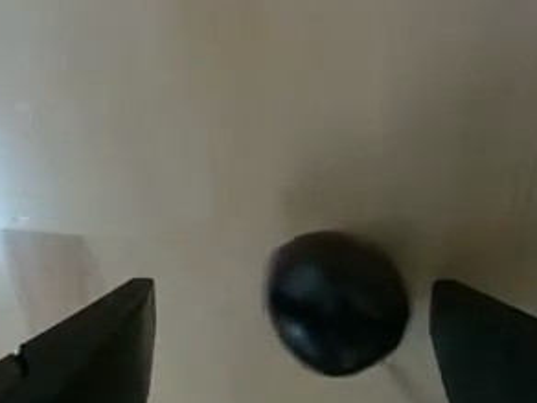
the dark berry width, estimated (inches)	1
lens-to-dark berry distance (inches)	4
